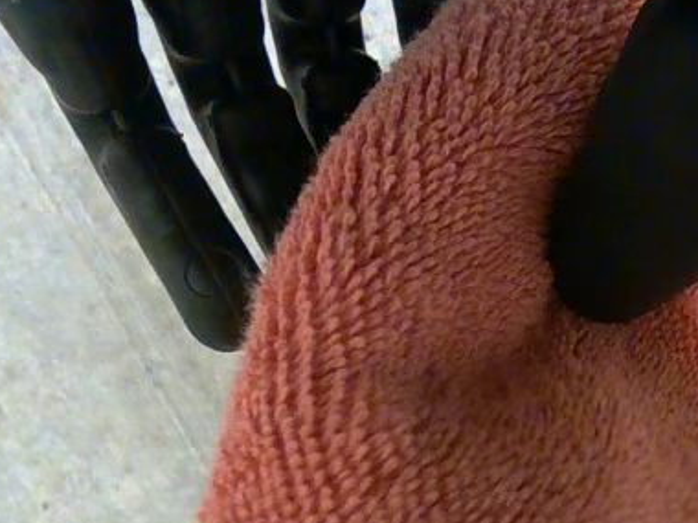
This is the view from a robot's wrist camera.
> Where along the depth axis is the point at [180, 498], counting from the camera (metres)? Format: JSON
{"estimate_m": 0.639}
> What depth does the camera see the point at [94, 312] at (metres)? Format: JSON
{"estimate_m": 0.656}
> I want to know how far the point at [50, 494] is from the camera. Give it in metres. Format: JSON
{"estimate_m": 0.605}
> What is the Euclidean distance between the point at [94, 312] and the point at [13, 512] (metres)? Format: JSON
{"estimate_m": 0.177}
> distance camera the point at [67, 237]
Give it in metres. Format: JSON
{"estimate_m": 0.665}
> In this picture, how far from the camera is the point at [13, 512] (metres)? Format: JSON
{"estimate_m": 0.592}
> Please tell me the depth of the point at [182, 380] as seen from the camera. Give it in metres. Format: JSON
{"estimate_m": 0.667}
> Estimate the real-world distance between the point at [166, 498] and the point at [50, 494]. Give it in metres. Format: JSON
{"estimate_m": 0.092}
